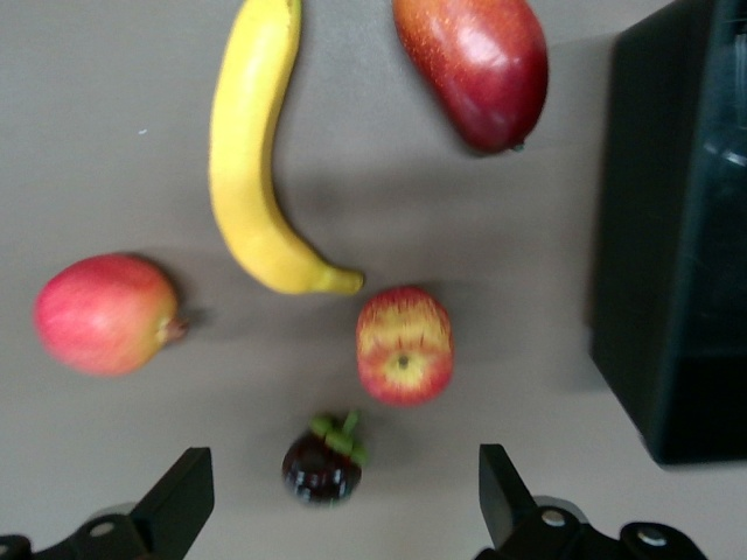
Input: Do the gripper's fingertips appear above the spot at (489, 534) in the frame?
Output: Yep.
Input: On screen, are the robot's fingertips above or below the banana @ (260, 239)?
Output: Below.
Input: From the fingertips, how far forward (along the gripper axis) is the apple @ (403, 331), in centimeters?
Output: About 11.8 cm.
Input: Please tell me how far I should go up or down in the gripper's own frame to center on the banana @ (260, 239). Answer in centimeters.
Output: Up: 8.0 cm.
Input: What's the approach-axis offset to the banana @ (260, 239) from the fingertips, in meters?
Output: About 0.125 m.
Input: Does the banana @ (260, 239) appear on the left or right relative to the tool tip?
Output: Left.
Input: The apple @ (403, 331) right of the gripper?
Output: Yep.
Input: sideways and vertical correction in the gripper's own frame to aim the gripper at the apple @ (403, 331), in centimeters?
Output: Right: 2.6 cm; up: 2.3 cm.
